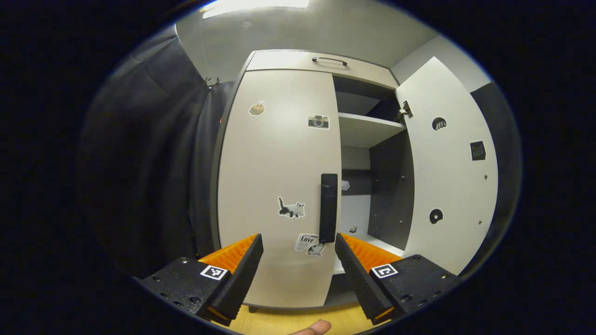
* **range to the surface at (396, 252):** 32.0 cm
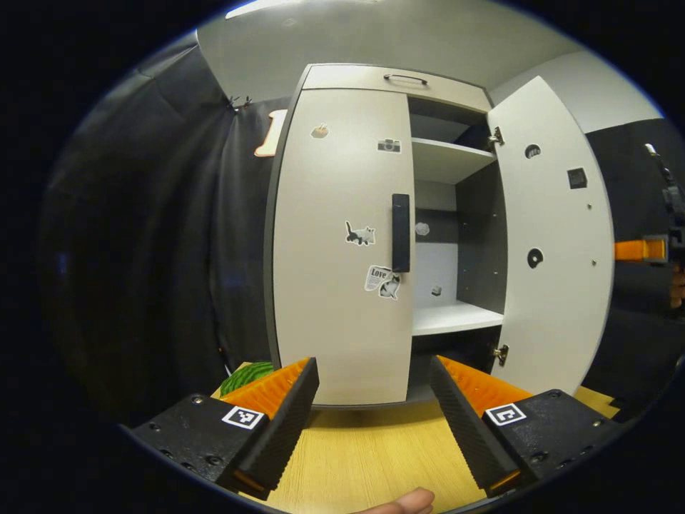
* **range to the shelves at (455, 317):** 46.8 cm
